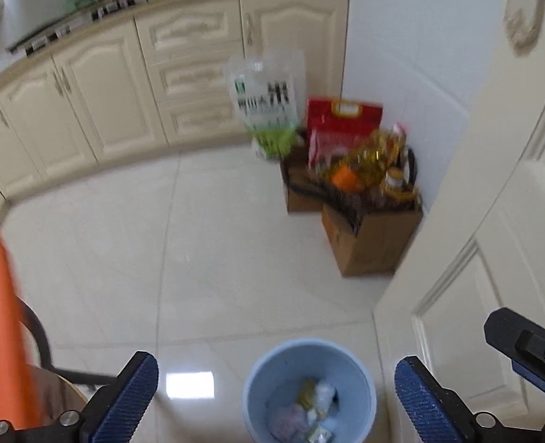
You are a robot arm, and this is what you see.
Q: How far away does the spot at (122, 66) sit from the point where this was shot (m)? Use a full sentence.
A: In this image, the depth of the spot at (122, 66) is roughly 0.857 meters.
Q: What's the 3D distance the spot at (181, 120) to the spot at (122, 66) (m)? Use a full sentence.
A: The Euclidean distance from the spot at (181, 120) to the spot at (122, 66) measures 0.334 meters.
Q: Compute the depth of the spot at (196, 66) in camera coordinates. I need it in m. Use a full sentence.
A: In this image, the depth of the spot at (196, 66) is roughly 0.899 meters.
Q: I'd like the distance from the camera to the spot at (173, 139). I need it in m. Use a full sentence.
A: From where the picture was taken, the spot at (173, 139) is about 1.145 meters away.
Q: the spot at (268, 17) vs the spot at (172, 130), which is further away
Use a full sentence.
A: Of the spot at (268, 17) and the spot at (172, 130), the one farther from the camera is the spot at (172, 130).
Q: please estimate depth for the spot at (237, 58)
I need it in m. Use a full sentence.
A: Along the camera's viewing axis, the spot at (237, 58) is 0.886 meters out.
